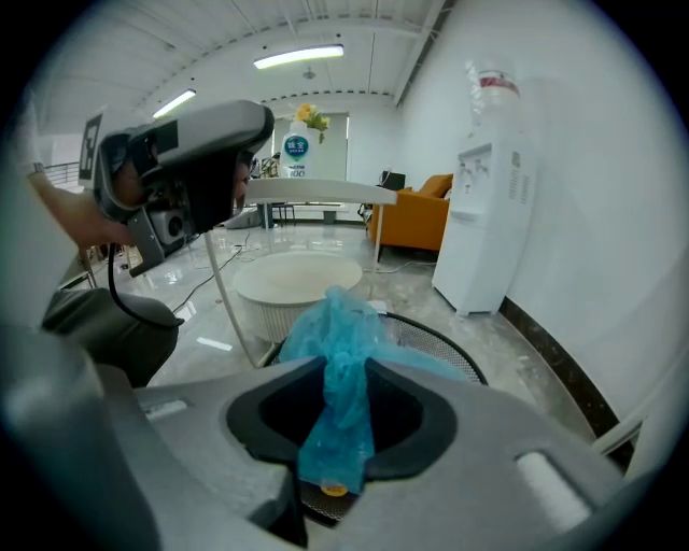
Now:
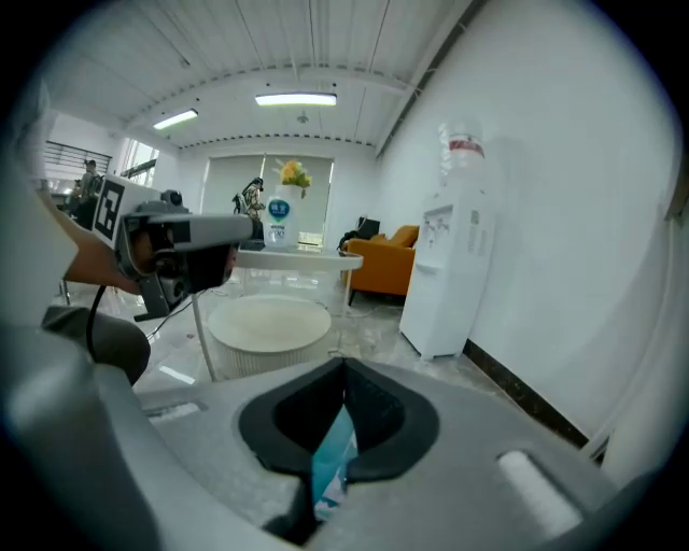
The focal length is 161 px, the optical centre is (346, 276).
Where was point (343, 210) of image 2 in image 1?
[365, 165]
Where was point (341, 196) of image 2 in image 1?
[361, 151]
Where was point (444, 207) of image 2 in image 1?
[481, 146]
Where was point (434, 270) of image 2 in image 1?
[473, 217]
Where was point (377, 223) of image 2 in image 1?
[402, 176]
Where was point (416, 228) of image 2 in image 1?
[448, 177]
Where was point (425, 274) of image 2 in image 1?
[463, 222]
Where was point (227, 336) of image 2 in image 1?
[254, 292]
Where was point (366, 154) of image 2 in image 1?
[384, 104]
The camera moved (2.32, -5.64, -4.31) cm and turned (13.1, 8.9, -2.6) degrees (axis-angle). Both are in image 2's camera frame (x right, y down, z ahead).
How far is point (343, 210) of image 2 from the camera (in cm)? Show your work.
Same point in image 1: (365, 165)
Lens distortion: too large to triangulate
Depth by eye: about 368.4 cm
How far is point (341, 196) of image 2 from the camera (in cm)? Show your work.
Same point in image 1: (361, 151)
Lens distortion: too large to triangulate
Depth by eye: about 361.7 cm
